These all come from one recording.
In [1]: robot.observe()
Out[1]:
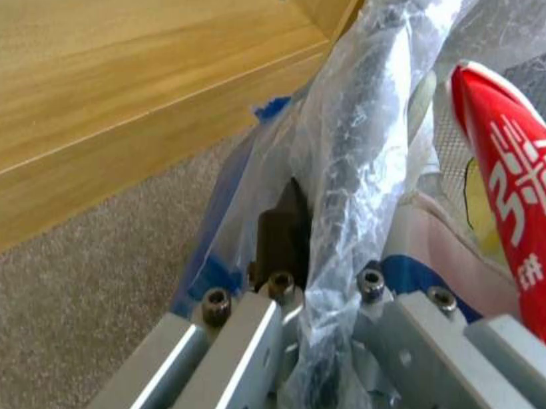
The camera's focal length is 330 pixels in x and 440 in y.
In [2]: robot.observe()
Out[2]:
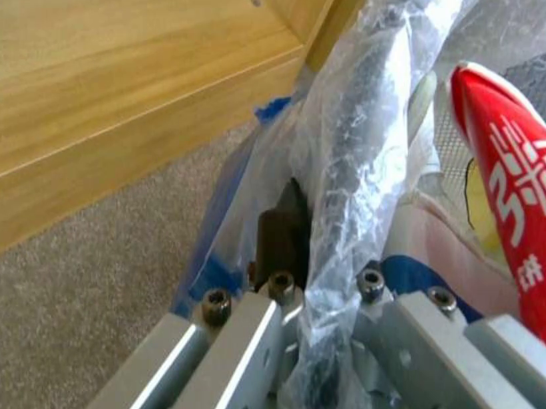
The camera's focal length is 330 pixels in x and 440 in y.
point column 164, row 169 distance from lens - 36 cm.
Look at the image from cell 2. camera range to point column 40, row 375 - 26 cm.
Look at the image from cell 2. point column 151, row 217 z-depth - 34 cm.
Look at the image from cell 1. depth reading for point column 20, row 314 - 25 cm.
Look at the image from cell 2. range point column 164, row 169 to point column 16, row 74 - 14 cm.
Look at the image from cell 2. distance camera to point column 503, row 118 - 13 cm.
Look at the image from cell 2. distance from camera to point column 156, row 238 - 33 cm.
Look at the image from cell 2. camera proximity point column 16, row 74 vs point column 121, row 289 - Point column 16, row 74.
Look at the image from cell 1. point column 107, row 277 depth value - 29 cm.
